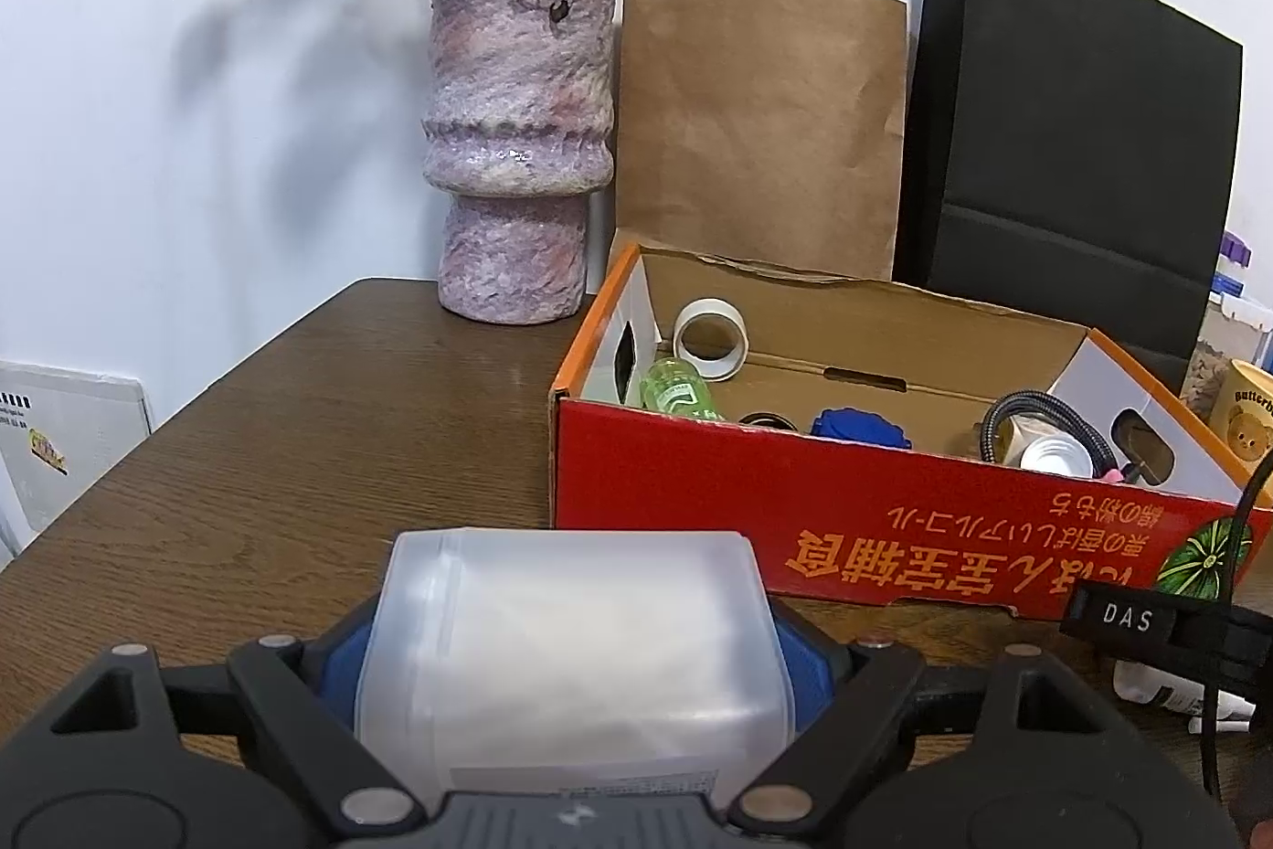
### The gripper is over the mottled pink vase and must go to the tape roll. Which way across the image should it move, right or left?
Right

### So that the arms' paths don't cross, which object should the right-hand arm in the image handle, the mottled pink vase or the tape roll?
The tape roll

### Which side of the image centre is crowded by the orange-edged cardboard box near 839,520, left or right?
Right

### Which side edge of the frame is the orange-edged cardboard box near 839,520 farthest from: right or left?
Left

